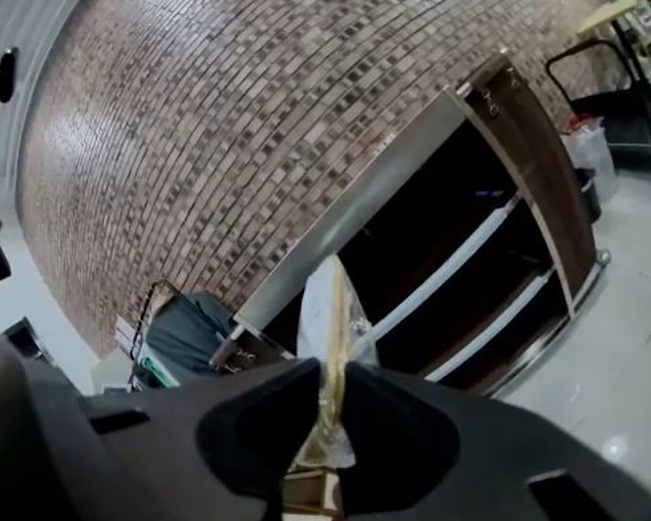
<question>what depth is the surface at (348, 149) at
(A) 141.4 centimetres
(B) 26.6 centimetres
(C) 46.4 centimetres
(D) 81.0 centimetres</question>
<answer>D</answer>
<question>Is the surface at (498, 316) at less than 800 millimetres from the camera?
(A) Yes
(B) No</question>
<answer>A</answer>
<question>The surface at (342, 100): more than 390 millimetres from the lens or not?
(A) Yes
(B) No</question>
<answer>A</answer>
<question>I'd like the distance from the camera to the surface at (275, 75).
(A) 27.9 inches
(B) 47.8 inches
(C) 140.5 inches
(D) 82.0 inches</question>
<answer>A</answer>
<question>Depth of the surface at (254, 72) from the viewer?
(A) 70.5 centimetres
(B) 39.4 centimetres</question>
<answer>A</answer>
